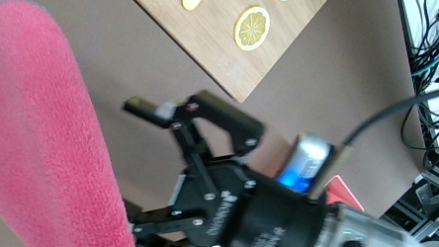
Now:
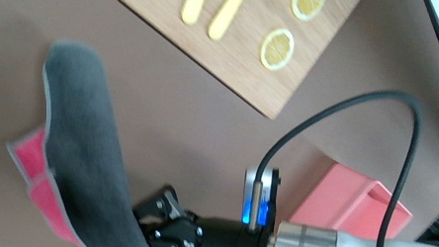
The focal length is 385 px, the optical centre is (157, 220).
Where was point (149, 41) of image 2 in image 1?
[117, 3]
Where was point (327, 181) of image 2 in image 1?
hidden
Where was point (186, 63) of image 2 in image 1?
[156, 33]
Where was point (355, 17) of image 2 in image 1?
[331, 4]
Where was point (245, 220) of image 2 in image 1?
moved
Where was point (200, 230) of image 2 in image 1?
moved
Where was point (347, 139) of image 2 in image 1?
[311, 131]
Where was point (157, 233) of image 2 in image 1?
moved
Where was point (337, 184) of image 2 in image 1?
hidden
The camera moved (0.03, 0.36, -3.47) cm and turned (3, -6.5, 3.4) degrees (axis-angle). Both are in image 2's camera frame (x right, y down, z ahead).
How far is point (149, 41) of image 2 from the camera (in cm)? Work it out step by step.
Same point in image 1: (117, 3)
Lens distortion: small
Corrected for the turn = (117, 3) rotated by (-3, 6.5, -3.4) degrees = (150, 32)
Disparity in y = 32 - 41 = -9 px, too small to triangulate
Depth ≈ 50.2 cm
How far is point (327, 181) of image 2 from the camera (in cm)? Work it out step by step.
Same point in image 1: hidden, so can't triangulate
Depth ≈ 81.1 cm
